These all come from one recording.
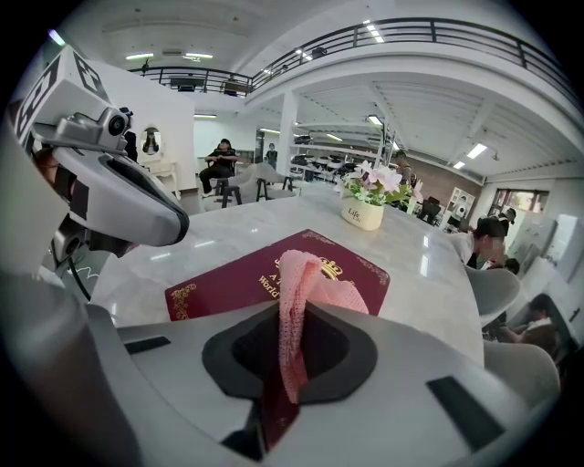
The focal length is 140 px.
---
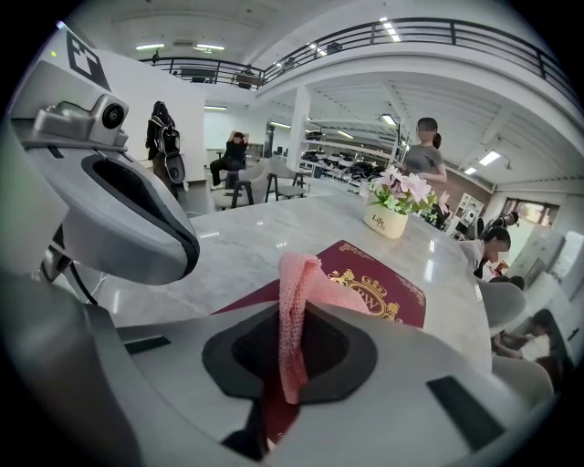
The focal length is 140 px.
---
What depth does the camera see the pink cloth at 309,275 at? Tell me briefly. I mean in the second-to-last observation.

Somewhere near 0.09 meters.

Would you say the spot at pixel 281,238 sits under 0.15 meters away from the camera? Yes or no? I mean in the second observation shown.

No.

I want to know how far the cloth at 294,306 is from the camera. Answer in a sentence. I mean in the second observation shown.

The cloth at 294,306 sits about 0.08 meters away.

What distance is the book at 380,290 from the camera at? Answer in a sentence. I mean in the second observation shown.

I'd say 0.14 meters.

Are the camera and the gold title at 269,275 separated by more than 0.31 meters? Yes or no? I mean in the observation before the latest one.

No.

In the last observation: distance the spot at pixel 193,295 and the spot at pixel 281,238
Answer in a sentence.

They're about 0.18 meters apart.

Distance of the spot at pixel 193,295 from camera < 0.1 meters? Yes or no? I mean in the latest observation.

No.

